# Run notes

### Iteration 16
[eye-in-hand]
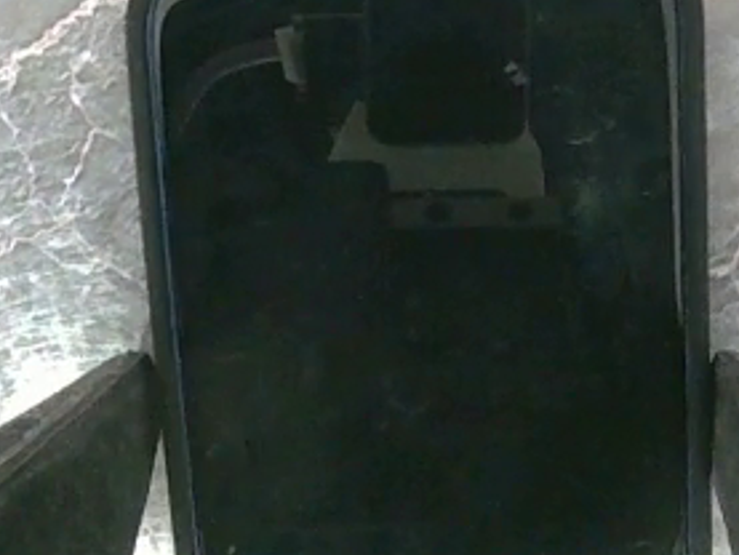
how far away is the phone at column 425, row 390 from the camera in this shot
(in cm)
15

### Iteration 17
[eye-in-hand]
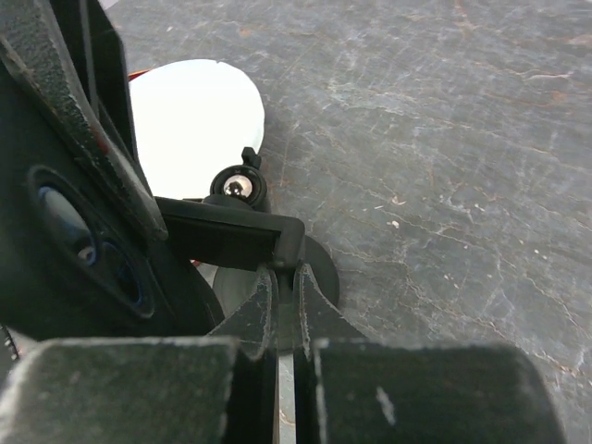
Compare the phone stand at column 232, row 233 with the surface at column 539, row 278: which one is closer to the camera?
phone stand at column 232, row 233
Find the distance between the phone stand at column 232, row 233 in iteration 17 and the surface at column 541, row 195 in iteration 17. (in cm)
30
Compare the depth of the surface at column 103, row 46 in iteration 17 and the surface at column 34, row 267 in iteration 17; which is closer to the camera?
surface at column 34, row 267 in iteration 17
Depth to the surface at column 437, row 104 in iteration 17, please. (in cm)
38
